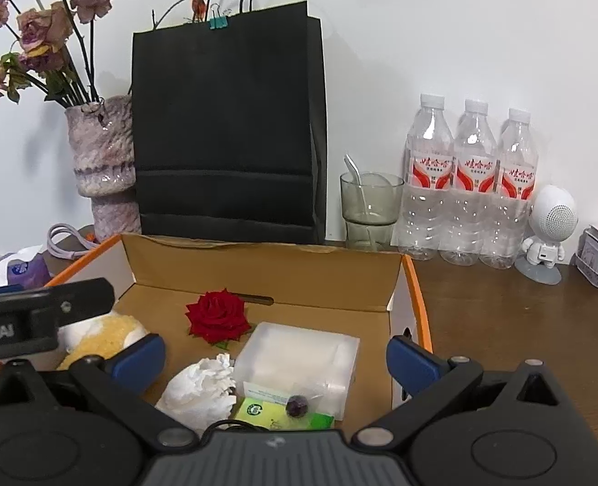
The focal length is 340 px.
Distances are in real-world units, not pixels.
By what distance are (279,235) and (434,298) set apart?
0.668 feet

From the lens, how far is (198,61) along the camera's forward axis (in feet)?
1.195

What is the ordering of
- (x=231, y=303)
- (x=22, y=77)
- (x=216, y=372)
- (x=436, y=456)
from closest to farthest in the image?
1. (x=436, y=456)
2. (x=216, y=372)
3. (x=231, y=303)
4. (x=22, y=77)

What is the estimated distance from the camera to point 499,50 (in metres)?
0.356

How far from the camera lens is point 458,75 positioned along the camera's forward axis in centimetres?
39.0

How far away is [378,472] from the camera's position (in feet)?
0.149

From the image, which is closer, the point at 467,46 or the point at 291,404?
the point at 291,404

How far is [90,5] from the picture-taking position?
0.282 m

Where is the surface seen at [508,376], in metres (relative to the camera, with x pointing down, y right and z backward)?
(0.037, 0.061, -0.078)

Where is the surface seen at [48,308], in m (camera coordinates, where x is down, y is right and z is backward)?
(0.025, -0.098, -0.105)

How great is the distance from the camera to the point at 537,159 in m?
0.367

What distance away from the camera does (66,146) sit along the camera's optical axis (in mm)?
579

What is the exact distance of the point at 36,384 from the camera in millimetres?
59

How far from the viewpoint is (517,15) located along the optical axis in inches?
12.70

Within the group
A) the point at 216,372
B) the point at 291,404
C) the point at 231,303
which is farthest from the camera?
the point at 231,303

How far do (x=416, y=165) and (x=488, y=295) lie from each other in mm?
187

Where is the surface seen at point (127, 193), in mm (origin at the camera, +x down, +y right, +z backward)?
(-81, -267, -481)

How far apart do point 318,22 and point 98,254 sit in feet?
1.311

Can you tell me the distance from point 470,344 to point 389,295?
100mm

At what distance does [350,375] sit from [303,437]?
0.586ft

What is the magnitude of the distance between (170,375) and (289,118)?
28.7 cm

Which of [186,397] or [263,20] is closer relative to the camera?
[186,397]
